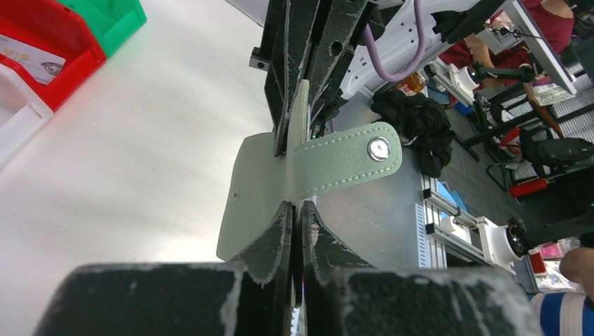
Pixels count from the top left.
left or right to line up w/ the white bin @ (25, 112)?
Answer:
Left.
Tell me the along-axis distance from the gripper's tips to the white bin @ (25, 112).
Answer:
~20.3 cm.
